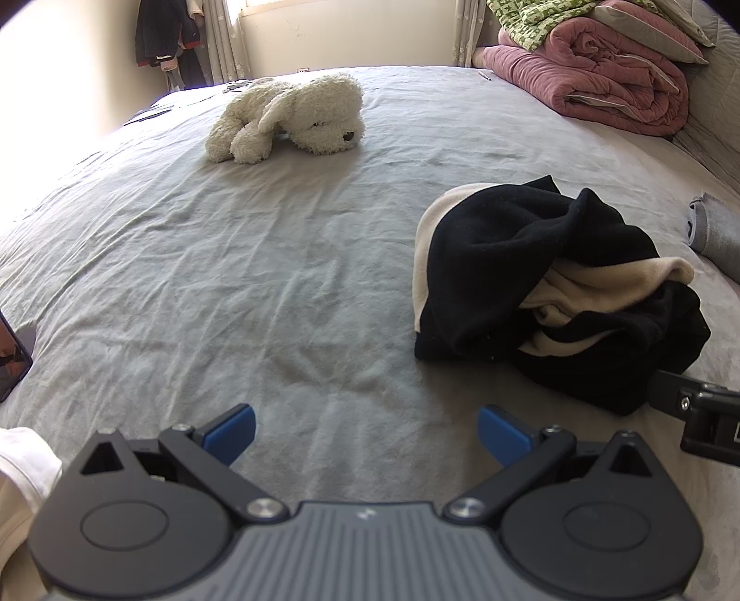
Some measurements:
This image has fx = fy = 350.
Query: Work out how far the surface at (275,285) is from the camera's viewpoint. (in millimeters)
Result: roughly 270 millimeters
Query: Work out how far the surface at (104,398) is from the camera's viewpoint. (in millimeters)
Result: roughly 204 millimeters
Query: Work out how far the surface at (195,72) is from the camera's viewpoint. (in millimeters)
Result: roughly 1698 millimeters
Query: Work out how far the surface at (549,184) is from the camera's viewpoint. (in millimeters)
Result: roughly 294 millimeters
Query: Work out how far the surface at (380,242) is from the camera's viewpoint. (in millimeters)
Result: roughly 299 millimeters
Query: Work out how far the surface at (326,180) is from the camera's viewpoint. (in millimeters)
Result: roughly 387 millimeters
